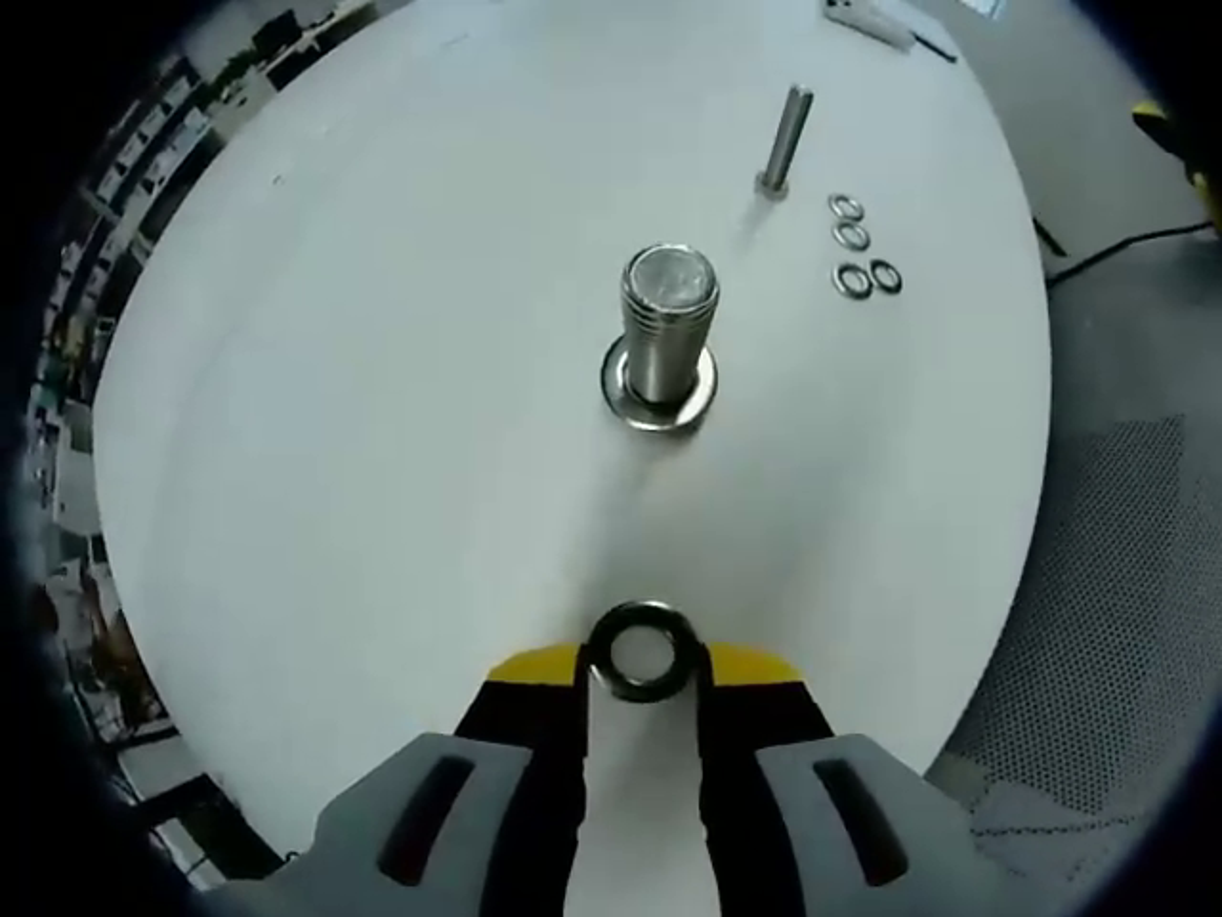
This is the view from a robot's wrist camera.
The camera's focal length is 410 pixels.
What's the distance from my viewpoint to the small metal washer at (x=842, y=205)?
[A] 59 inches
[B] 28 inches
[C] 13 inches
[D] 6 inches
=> D
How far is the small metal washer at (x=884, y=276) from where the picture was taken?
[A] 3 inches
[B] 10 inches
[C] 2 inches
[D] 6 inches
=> D
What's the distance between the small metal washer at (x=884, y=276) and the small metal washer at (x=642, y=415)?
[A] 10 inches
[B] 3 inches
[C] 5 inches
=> C
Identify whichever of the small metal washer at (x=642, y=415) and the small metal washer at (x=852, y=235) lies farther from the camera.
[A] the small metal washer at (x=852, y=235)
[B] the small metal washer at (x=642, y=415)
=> A
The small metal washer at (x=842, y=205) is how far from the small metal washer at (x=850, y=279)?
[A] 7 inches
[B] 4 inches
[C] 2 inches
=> C
